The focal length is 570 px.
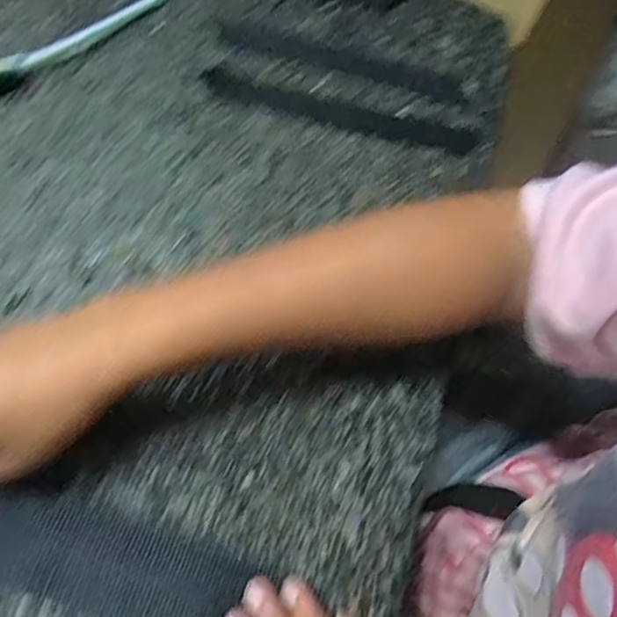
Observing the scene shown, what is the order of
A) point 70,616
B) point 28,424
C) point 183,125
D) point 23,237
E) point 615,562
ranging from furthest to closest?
1. point 183,125
2. point 23,237
3. point 70,616
4. point 28,424
5. point 615,562

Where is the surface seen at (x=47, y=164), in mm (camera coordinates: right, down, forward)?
(-183, -101, 403)

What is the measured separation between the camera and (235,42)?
468 mm

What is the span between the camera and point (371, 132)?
44.0 cm

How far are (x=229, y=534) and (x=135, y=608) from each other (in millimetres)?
58

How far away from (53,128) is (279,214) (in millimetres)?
176

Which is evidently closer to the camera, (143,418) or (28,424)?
(28,424)

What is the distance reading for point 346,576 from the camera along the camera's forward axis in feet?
1.008

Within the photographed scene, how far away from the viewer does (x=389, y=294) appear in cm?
30.0

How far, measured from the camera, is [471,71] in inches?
18.49

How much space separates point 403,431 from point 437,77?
29.3 centimetres

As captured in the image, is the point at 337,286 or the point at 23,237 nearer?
the point at 337,286

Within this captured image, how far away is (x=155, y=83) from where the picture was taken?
1.459 feet

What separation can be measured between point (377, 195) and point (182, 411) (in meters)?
0.203

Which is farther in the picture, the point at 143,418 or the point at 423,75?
the point at 423,75

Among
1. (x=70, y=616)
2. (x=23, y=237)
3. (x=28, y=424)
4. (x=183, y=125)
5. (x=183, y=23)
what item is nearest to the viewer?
(x=28, y=424)

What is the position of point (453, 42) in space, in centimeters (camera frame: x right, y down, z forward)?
(12.0, -22.2, 47.9)

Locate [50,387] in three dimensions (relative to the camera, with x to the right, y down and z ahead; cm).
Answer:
(-11.6, 3.5, 25.8)

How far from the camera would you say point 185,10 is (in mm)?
479

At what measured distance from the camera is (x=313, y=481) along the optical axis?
32.7 centimetres

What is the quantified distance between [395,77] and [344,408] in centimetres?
27.8

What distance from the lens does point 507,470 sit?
0.448 m
